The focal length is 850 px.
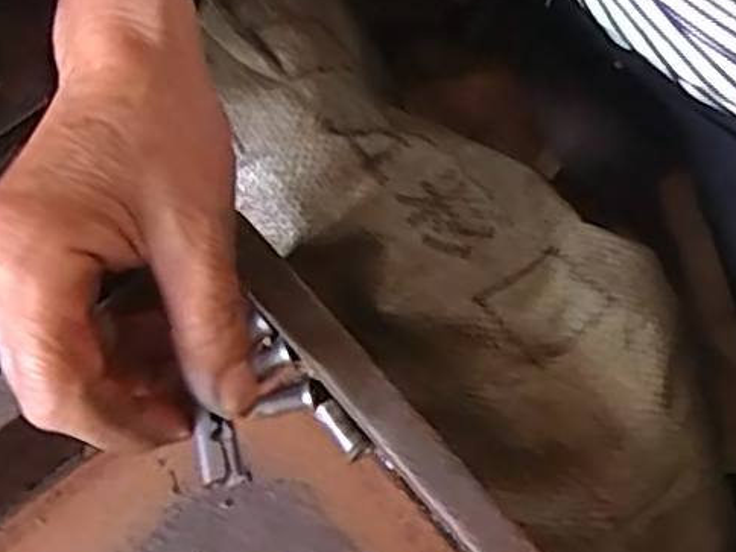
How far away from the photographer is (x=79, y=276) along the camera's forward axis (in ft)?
0.780

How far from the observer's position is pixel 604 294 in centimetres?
35.0

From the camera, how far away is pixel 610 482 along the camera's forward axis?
12.98 inches

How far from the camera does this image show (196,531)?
33.9cm

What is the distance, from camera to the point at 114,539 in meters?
0.341

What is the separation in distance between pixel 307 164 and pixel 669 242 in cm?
31.1

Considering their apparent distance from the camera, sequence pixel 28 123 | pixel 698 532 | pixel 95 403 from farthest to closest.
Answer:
pixel 28 123 > pixel 698 532 > pixel 95 403

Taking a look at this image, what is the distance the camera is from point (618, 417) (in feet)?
1.102

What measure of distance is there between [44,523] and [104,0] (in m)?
0.196

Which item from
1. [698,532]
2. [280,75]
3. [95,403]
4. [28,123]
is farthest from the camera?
[280,75]

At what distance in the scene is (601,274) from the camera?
35.6cm

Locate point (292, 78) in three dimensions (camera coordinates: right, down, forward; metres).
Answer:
(-0.033, -0.090, 0.392)

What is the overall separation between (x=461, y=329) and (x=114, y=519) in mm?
150

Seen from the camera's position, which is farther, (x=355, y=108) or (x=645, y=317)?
(x=355, y=108)

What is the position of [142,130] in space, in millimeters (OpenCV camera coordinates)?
(-62, -41, 249)

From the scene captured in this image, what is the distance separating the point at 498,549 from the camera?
0.271 meters

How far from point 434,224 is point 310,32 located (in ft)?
0.382

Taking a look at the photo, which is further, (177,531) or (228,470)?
(177,531)

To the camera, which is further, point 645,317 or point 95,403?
point 645,317

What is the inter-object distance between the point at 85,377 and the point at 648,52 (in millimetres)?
265

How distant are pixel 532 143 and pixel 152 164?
569 mm

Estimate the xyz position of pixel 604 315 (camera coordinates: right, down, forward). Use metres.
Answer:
(0.099, 0.017, 0.346)

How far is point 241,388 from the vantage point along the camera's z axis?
0.852ft
